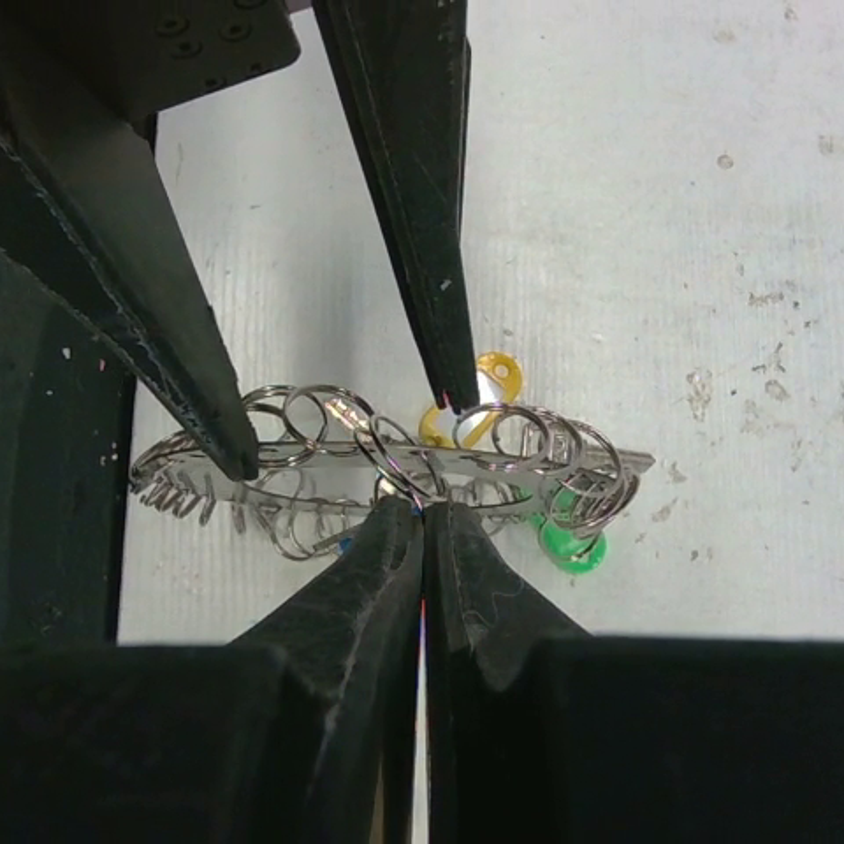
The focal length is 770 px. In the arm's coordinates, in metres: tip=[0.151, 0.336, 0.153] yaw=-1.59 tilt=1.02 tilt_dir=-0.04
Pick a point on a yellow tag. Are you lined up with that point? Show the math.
Yellow tag: pixel (496, 368)
Spot straight below the gripper: (411, 523)
Gap right in the picture ≈ 0.034 m
Gap up in the picture ≈ 0.062 m
Picture right, in the arm's axes = (cos(yaw), sin(yaw)) = (cos(-1.59), sin(-1.59)) = (-0.019, -1.000)
Picture up, in the arm's axes = (-sin(yaw), cos(yaw)) = (1.000, -0.019)
Move = gap right × picture right + gap up × picture up = 0.034 × (-0.019, -1.000) + 0.062 × (1.000, -0.019) = (0.061, -0.035) m
Goal = tip + move = (0.151, 0.336) + (0.061, -0.035) = (0.212, 0.301) m
Length of the move = √(0.061² + (-0.035)²) = 0.070 m
Lined up (within 0.02 m)? 0.070 ≥ 0.02, so no
